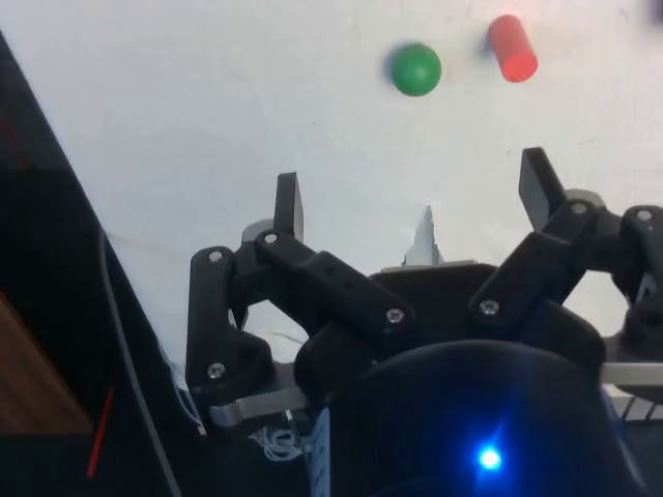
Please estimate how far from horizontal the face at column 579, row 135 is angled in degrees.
0
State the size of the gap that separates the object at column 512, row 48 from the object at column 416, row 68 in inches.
1.7
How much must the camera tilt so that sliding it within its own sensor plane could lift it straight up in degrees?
43
